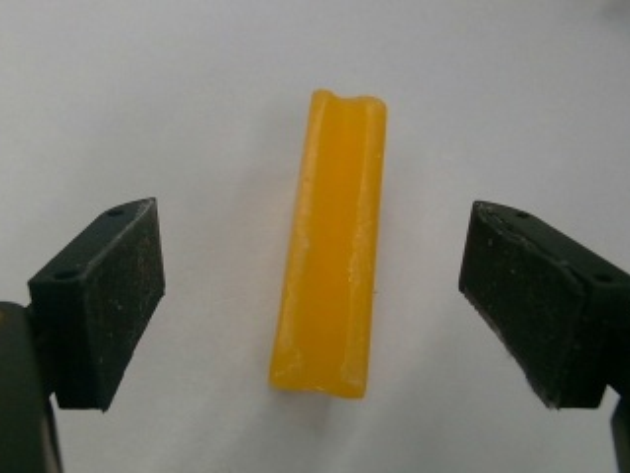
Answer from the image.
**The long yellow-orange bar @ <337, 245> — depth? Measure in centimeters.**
~14.2 centimeters

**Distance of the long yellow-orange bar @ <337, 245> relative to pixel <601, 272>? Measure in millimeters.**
~78 millimeters

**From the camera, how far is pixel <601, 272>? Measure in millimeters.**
~75 millimeters

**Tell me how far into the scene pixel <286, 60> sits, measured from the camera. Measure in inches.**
~9.7 inches

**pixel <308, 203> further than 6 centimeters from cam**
Yes

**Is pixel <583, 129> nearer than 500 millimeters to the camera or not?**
Yes

